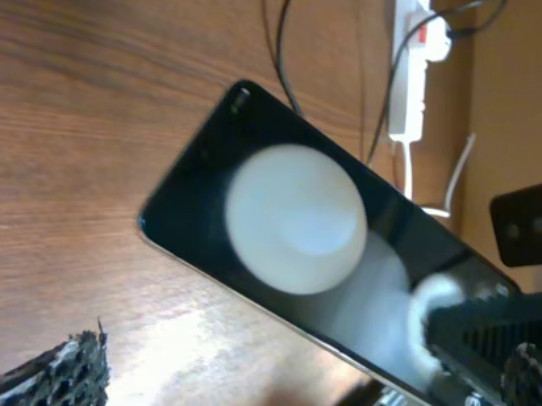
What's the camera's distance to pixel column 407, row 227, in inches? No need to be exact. Depth: 7 inches.
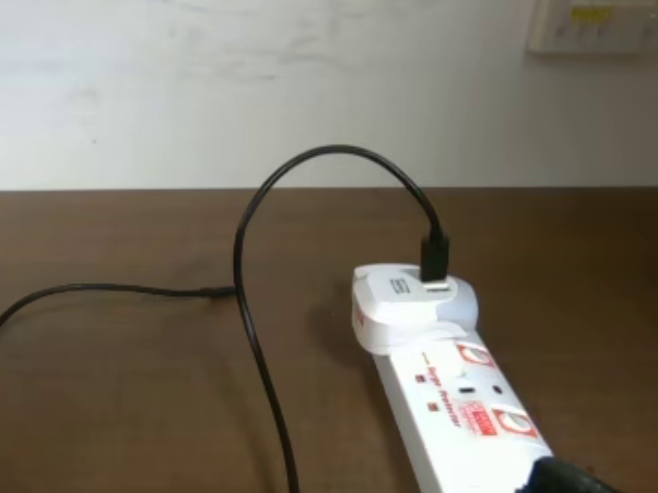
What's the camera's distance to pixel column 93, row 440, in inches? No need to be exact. Depth: 12 inches.
